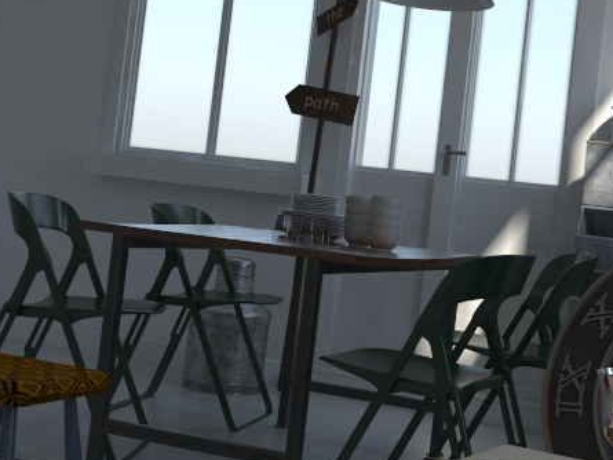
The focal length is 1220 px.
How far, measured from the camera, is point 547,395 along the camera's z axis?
4.04 metres

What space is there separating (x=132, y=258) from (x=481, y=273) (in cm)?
422

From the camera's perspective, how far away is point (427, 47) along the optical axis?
22.7ft

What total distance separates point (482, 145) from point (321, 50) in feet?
3.69

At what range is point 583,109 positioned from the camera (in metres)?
6.47

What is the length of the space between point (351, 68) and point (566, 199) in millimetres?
1487

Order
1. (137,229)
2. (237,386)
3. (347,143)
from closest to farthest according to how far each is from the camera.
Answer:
(137,229), (237,386), (347,143)

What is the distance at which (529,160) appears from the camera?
6669 mm

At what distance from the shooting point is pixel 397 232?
4.79 m

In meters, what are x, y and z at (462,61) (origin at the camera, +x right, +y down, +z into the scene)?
(0.87, -0.95, 6.76)

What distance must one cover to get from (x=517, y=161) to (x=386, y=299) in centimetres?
109

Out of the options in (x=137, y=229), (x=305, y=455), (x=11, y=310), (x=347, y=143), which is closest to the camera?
(x=137, y=229)

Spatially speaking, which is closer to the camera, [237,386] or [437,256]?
[437,256]

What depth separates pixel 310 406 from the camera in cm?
652

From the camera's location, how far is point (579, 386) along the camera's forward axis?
3.99 meters

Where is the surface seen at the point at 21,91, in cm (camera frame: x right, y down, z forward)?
(-184, -90, 803)

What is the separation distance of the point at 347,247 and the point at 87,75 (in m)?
3.52

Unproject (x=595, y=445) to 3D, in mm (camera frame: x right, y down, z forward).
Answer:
(935, 696, 3940)

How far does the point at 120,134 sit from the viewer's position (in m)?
7.73

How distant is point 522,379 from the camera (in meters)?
6.65

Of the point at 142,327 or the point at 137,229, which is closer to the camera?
the point at 137,229

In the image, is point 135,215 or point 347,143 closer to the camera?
point 347,143

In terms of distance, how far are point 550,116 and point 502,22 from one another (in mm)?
606
